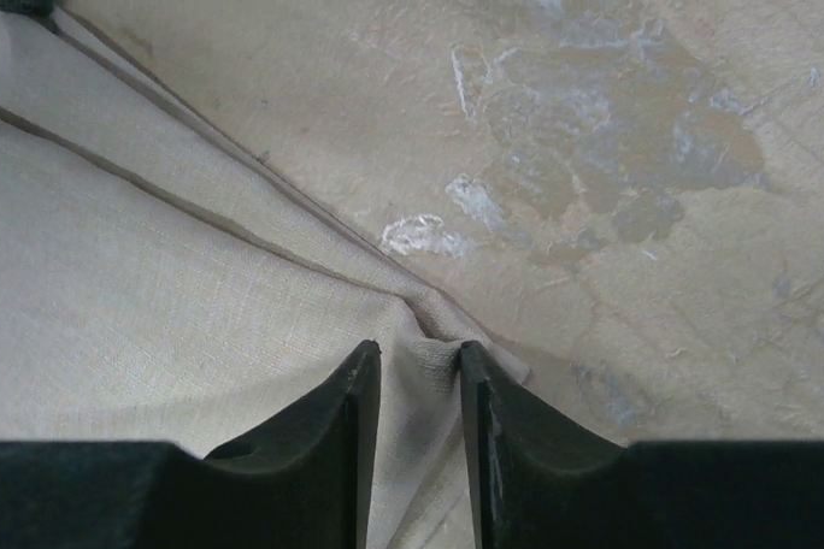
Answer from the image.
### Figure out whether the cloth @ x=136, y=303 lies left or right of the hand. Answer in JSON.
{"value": "left"}

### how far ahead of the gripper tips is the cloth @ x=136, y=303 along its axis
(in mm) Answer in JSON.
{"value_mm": 35}

